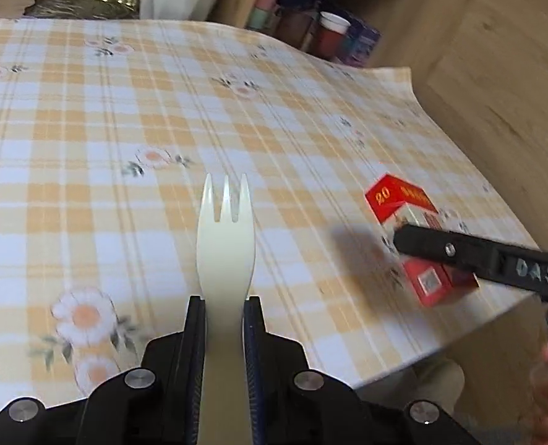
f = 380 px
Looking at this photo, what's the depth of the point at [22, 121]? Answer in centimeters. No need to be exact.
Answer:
28 cm.
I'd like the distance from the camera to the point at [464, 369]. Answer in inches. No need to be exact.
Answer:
32 in.
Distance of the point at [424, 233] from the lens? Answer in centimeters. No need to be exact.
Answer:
21 cm.
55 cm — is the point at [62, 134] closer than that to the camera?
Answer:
Yes.
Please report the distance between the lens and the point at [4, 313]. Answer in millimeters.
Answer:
175 mm.
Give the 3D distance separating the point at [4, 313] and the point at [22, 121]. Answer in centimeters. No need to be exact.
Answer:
19 cm.
